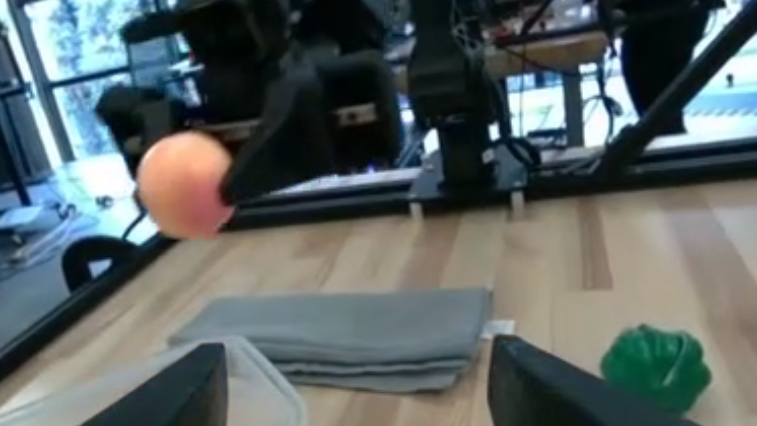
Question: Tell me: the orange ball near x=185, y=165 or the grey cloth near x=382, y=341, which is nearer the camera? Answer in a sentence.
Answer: Between the orange ball near x=185, y=165 and the grey cloth near x=382, y=341, the one more in the foreground is the orange ball.

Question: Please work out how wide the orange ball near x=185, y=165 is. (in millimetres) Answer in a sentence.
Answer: In reality, the orange ball near x=185, y=165 is 39 millimetres wide.

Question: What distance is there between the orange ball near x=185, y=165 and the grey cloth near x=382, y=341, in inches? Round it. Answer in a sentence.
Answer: A string stretched from the orange ball near x=185, y=165 to the grey cloth near x=382, y=341 would measure 8 inches.

